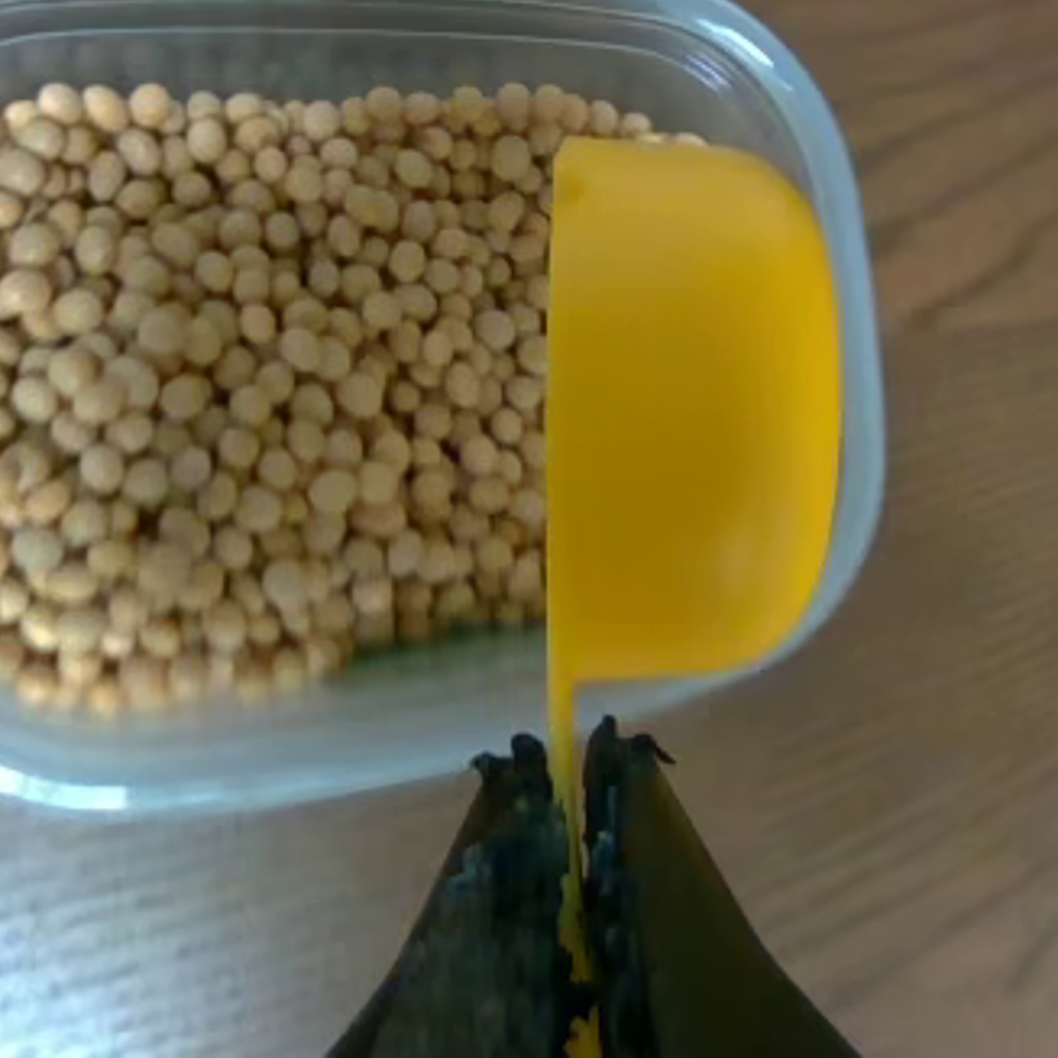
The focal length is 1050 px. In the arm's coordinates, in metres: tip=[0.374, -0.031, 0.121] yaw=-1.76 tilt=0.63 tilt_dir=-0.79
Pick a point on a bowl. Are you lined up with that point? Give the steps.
Bowl: at (289, 17)
Going straight down, the gripper lands at: (539, 854)
Error right in the image ≈ -0.017 m
Error up in the image ≈ 0.106 m
Image right, in the arm's axes = (cos(yaw), sin(yaw)) = (cos(-1.76), sin(-1.76)) = (-0.188, -0.982)
Image up, in the arm's axes = (-sin(yaw), cos(yaw)) = (0.982, -0.188)
Move = error right × image right + error up × image up = -0.017 × (-0.188, -0.982) + 0.106 × (0.982, -0.188) = (0.107, -0.003) m
New position = tip + move = (0.374, -0.031) + (0.107, -0.003) = (0.481, -0.034) m
Length of the move = √(0.107² + (-0.003)²) = 0.107 m
Lined up (within 0.02 m)? 0.107 ≥ 0.02, so no
